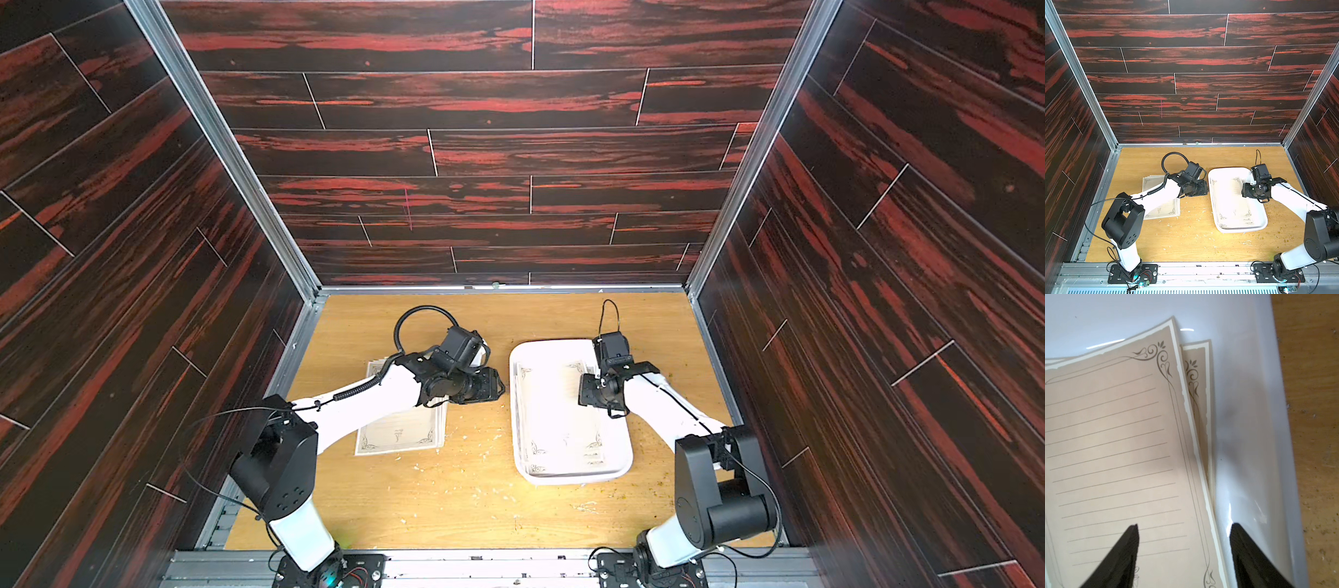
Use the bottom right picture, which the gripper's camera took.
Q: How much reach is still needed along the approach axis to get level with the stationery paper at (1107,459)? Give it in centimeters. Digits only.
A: 7.1
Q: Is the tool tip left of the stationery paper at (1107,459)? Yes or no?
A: No
